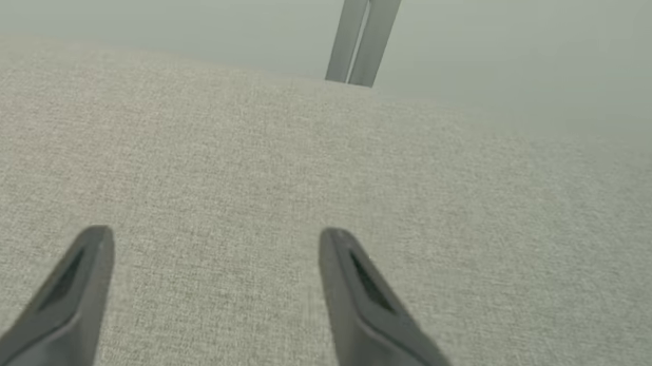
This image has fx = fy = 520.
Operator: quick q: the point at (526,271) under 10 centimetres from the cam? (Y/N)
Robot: N
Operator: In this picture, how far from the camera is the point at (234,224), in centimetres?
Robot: 26.1 centimetres
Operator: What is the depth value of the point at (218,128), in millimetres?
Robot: 338 millimetres
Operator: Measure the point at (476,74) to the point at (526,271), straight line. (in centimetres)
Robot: 59.8 centimetres
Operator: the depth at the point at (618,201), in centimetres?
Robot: 37.3 centimetres
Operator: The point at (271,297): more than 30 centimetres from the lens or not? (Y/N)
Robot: N
